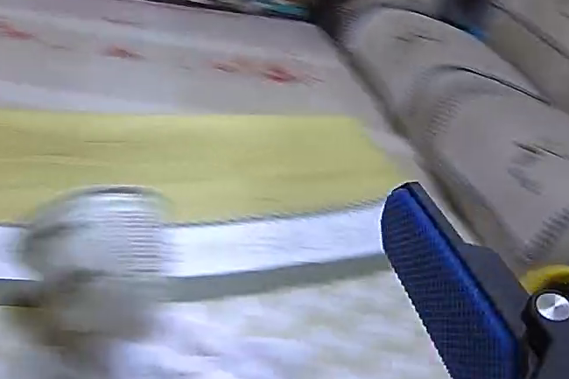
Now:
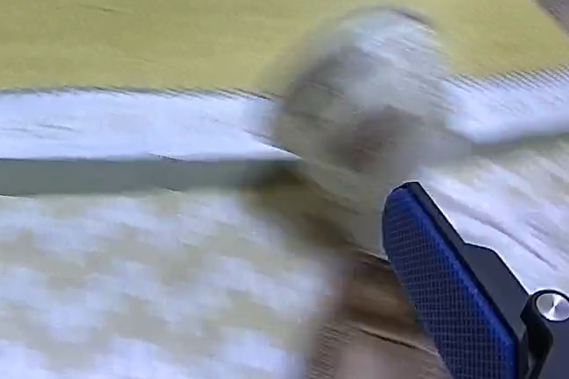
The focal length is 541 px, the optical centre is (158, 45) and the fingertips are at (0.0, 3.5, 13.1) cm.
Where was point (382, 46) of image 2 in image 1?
[79, 220]
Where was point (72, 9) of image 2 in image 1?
out of view
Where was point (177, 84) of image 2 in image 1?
out of view
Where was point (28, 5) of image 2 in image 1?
out of view
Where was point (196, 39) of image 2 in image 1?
out of view
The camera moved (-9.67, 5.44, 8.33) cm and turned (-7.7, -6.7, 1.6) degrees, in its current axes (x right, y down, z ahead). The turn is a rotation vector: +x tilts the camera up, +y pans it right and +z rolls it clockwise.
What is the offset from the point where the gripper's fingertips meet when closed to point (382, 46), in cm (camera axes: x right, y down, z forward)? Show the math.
Match in image 1: (79, 220)
Lens distortion: too large to triangulate
Depth by eye ~ 20.6 cm
Right of the camera ~ 9.1 cm
Down from the camera ~ 0.0 cm
Offset = (right, down, depth) - fingertips = (9.1, 0.0, 20.6) - (0.0, 3.5, 13.1) = (9.1, -3.5, 7.5) cm
Would closing now pinch that exact spot? no
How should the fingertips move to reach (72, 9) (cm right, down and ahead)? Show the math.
Match in image 1: out of view, so can't triangulate
Depth by eye ~ 34.8 cm
Right of the camera = (x - centre x) * depth / focal length = (72 - 158) * 34.8 / 541 = -5.5 cm
Down from the camera = (y - centre y) * depth / focal length = (9 - 45) * 34.8 / 541 = -2.3 cm
Offset = (right, down, depth) - fingertips = (-5.5, -2.3, 34.8) - (0.0, 3.5, 13.1) = (-5.5, -5.8, 21.7) cm
Would closing now pinch that exact spot? no
